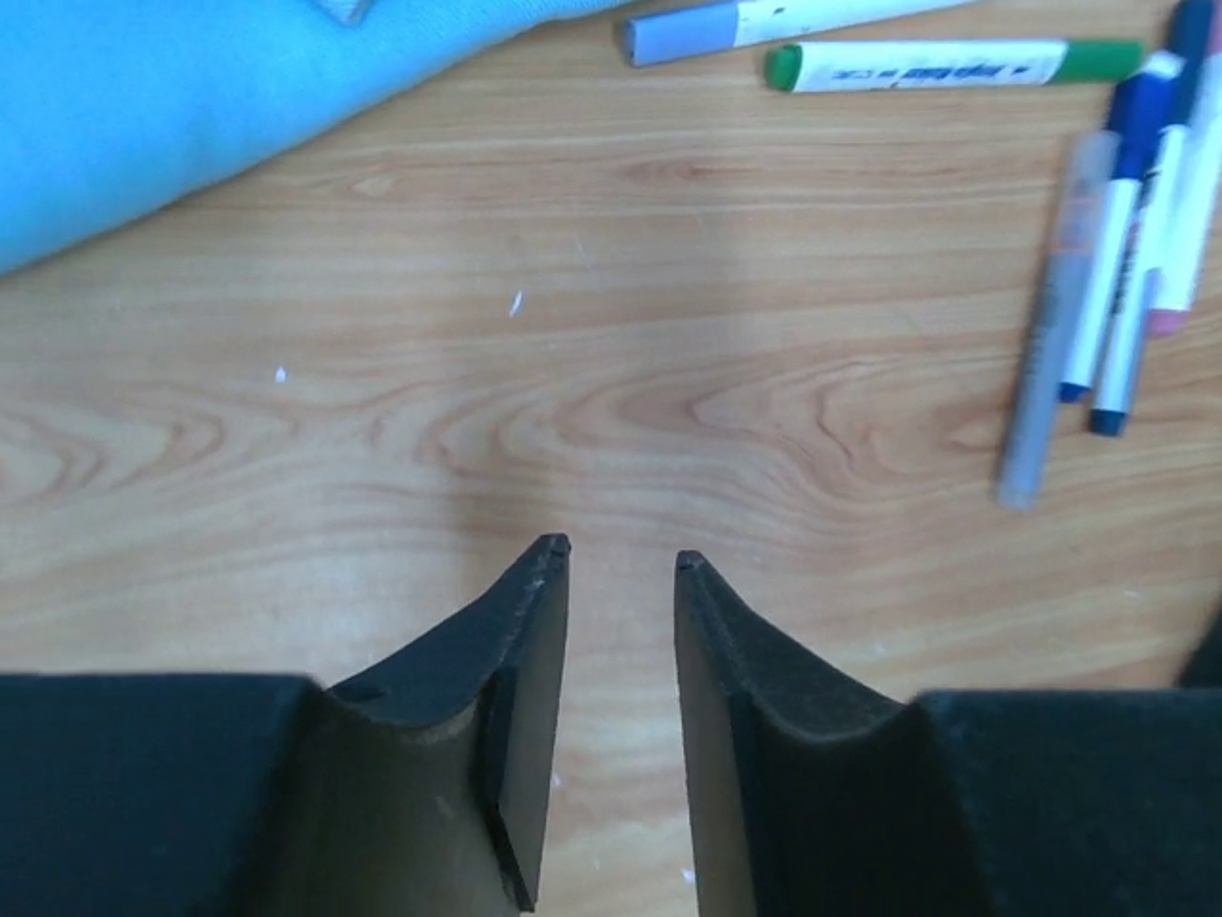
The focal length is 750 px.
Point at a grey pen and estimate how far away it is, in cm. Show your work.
Pixel: (1093, 161)
Endpoints: (1013, 506), (1097, 131)
Size in pixels = sqrt((1097 - 1013)^2 + (506 - 131)^2) = 384 px
True size: about 12.1 cm
Distance from the camera = focal length * true size / size in pixels = 750 * 12.1 / 384 = 23.6 cm
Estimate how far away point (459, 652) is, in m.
0.087
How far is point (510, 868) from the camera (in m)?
0.081
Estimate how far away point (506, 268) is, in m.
0.204
